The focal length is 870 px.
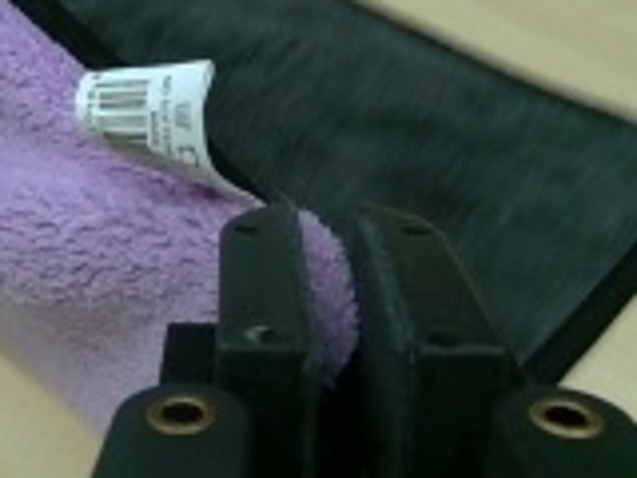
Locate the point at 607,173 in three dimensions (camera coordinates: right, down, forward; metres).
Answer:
(0.088, -0.021, 0.275)

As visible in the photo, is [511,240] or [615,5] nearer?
[511,240]

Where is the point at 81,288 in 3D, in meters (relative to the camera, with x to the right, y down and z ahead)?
(-0.037, 0.008, 0.134)

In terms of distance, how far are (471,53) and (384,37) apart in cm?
3.1

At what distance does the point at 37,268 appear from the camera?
0.448ft

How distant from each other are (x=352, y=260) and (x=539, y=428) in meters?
0.051

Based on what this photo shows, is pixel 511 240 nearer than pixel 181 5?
Yes

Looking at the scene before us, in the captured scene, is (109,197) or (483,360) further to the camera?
(109,197)

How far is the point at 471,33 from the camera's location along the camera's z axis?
318 millimetres

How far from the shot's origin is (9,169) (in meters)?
0.151

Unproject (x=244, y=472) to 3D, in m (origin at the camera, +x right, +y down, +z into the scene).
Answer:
(-0.006, 0.017, 0.065)

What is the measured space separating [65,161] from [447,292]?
8.5 cm

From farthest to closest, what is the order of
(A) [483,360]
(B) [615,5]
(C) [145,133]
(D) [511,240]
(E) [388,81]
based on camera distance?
1. (B) [615,5]
2. (E) [388,81]
3. (D) [511,240]
4. (C) [145,133]
5. (A) [483,360]

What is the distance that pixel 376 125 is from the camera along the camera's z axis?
280mm

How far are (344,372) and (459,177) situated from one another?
177mm

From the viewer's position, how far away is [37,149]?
0.150 metres

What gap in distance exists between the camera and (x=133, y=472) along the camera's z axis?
64 mm

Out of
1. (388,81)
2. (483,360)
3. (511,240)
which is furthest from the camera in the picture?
(388,81)

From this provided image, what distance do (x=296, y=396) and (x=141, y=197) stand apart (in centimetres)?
7.0

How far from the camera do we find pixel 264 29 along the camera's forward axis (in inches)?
12.20

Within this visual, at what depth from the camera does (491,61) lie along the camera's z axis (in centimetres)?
30.8

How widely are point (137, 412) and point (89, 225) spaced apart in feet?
0.229

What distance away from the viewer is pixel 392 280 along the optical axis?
0.091 m
